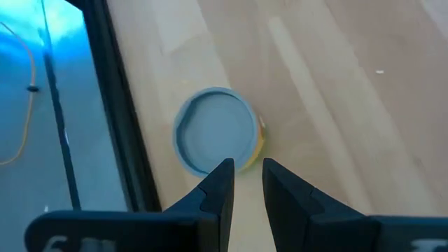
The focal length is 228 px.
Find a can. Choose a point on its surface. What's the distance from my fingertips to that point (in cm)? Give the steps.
Where the fingertips would meet: pixel (247, 168), depth ≈ 11.0 cm
Can: pixel (216, 129), depth ≈ 16.3 cm
Ahead = object depth - fingertip depth = 16.3 - 11.0 = 5.3 cm
Right of the fingertips ≈ -1.7 cm
Down from the fingertips ≈ -1.8 cm
Straight-line distance = √(ahead² + right² + down²) = √(5.3² + (-1.7)² + (-1.8)²) = 5.8 cm
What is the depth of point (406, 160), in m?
0.14
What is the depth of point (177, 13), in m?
0.22
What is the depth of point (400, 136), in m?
0.14
